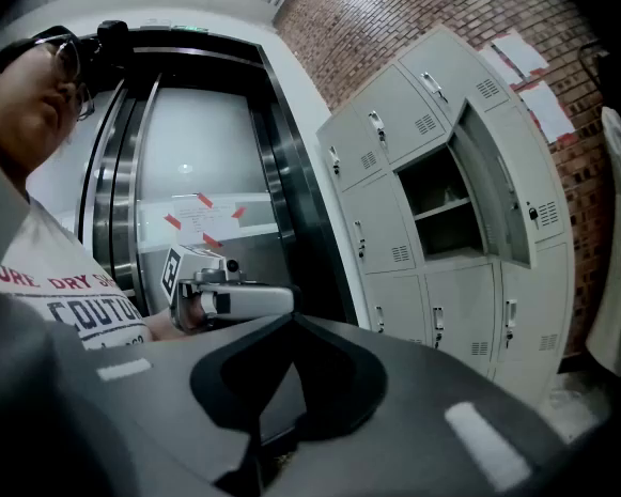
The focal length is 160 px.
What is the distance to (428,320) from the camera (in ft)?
1.979

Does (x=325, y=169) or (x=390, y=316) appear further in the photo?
(x=325, y=169)

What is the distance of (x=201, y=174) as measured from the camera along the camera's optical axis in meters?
0.661

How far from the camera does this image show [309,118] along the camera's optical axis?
37.49 inches

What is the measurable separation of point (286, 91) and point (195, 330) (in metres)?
1.494

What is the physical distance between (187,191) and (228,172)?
242 millimetres

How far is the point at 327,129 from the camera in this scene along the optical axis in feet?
2.626

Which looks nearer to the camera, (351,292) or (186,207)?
(186,207)

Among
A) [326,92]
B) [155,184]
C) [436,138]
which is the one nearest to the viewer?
[436,138]

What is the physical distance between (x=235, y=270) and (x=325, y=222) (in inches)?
24.35

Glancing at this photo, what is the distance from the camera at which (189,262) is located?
158 mm

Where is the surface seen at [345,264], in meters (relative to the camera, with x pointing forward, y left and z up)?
(0.833, -0.183, -0.084)

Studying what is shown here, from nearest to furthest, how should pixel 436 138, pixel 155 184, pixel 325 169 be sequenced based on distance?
pixel 436 138 < pixel 155 184 < pixel 325 169

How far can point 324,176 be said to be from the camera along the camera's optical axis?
0.876 m

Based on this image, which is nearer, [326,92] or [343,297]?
[343,297]

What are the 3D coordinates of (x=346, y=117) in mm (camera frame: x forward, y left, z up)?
(686, -201, 682)

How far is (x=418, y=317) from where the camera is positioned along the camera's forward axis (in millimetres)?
637

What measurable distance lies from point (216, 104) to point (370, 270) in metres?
1.457

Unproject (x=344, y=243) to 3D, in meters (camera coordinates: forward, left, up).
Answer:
(0.859, -0.184, 0.028)

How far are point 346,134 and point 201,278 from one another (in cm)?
90.0

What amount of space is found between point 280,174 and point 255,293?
0.913 m

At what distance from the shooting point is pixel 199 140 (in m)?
0.672

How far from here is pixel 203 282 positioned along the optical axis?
0.150 meters
